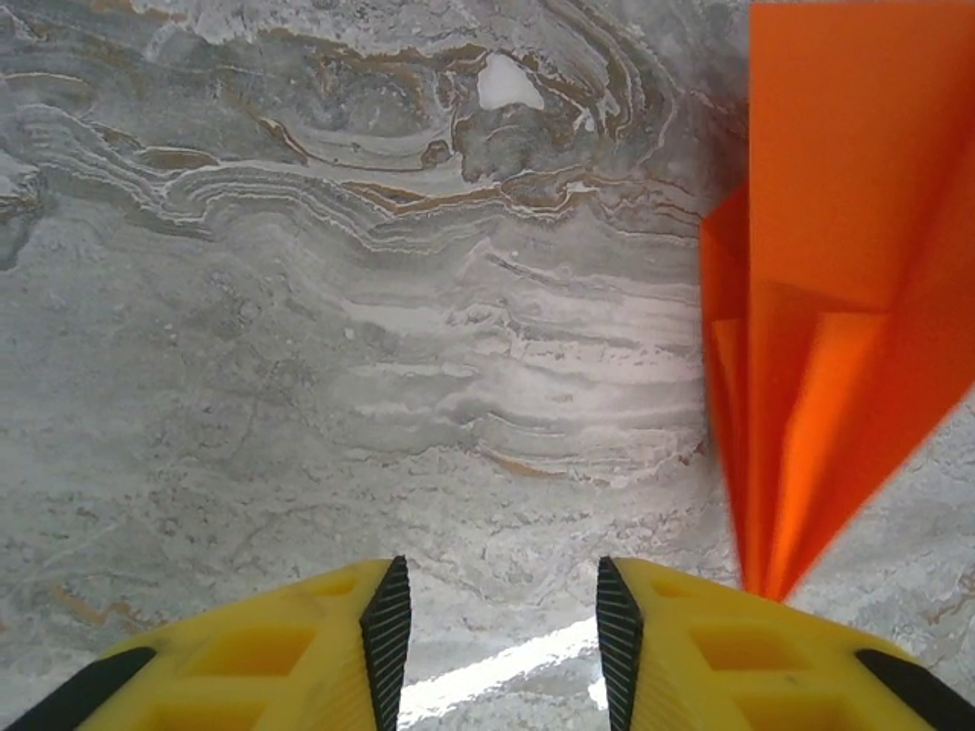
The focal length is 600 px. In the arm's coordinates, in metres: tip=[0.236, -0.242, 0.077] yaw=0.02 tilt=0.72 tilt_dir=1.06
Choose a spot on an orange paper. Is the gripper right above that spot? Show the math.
Orange paper: pixel (838, 259)
Going straight down, the gripper lands at: (400, 541)
Offset right in the picture: about 0.115 m
Offset up in the picture: about 0.077 m
Picture right, in the arm's axes = (cos(yaw), sin(yaw)) = (cos(0.02), sin(0.02)) = (1.000, 0.020)
Picture up, in the arm's axes = (-sin(yaw), cos(yaw)) = (-0.020, 1.000)
Move = offset right * picture right + offset up * picture up = 0.115 * (1.000, 0.020) + 0.077 * (-0.020, 1.000) = (0.113, 0.079) m
Target = tip + move = (0.236, -0.242) + (0.113, 0.079) = (0.349, -0.163) m
Length of the move = sqrt(0.113^2 + 0.079^2) = 0.138 m
Lined up (within 0.02 m)? 0.138 >= 0.02, so no
